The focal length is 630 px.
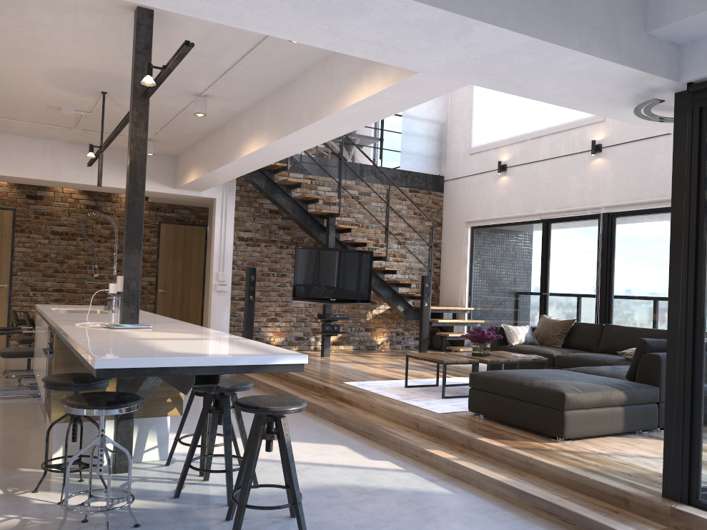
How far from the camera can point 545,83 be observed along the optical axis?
3190mm

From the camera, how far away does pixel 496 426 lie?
4.71 meters

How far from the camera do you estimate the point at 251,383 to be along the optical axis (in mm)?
3580

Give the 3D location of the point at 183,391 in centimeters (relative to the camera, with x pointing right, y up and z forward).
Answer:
(-68, -51, 252)

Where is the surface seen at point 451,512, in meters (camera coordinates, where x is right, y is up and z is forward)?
(0.53, -1.34, 3.40)

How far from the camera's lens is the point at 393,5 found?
93.7 inches

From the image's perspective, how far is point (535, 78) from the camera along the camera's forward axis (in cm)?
312

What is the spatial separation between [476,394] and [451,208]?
6.00 meters

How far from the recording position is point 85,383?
335 cm

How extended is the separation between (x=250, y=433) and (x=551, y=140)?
700cm

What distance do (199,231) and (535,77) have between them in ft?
26.9

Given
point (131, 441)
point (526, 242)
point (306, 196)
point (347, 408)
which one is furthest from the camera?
point (526, 242)

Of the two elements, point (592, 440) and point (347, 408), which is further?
point (347, 408)

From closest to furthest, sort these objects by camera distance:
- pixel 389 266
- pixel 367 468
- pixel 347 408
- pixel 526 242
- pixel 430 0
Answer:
1. pixel 430 0
2. pixel 367 468
3. pixel 347 408
4. pixel 526 242
5. pixel 389 266

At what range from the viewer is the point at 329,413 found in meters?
5.58

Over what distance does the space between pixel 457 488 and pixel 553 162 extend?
600 centimetres

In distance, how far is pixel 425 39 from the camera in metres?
2.69

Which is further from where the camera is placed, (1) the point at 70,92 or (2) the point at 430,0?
(1) the point at 70,92

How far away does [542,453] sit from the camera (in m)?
3.96

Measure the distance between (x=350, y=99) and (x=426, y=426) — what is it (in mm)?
2458

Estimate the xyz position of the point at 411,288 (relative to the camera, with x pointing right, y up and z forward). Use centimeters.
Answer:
(96, -40, 1050)

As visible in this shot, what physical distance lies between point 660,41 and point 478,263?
712 centimetres
